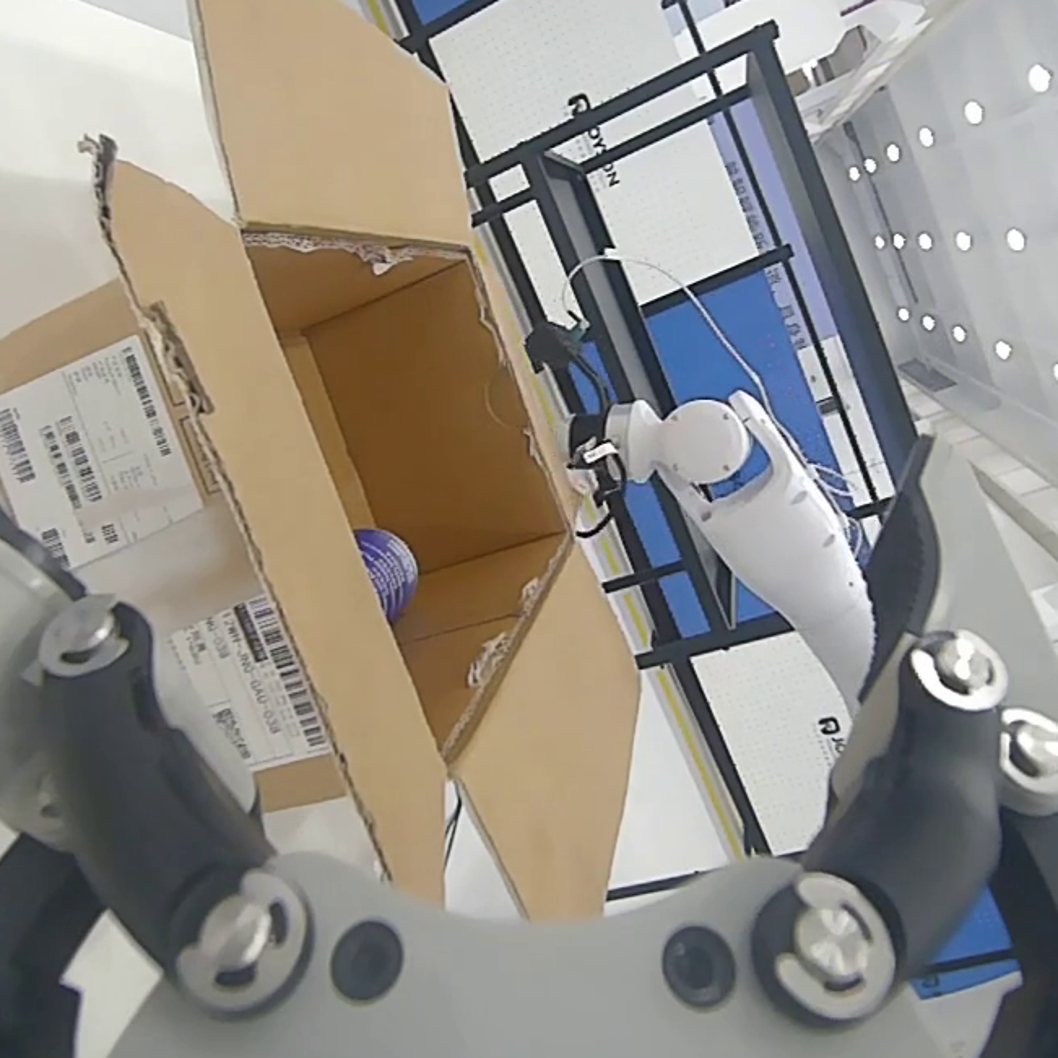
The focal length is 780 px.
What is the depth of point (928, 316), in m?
6.299
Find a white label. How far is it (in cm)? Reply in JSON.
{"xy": [86, 450], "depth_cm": 31.7}
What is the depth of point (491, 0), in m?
3.152
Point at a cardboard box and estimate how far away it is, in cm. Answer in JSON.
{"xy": [340, 372], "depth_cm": 62.0}
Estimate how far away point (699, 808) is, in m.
3.385
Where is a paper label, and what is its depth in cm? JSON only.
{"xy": [238, 659], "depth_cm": 31.4}
